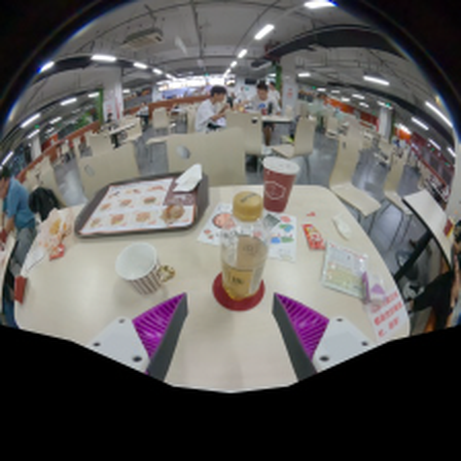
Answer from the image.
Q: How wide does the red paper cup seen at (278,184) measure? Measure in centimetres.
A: 6.9 centimetres
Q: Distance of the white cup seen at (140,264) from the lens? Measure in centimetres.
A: 31.2 centimetres
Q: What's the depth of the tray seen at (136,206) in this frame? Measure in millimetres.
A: 466 millimetres
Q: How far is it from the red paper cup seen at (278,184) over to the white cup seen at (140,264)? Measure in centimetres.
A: 34.5 centimetres
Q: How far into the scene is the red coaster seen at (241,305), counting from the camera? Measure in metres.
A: 0.278 metres
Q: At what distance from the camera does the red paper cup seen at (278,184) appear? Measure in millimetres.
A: 401 millimetres
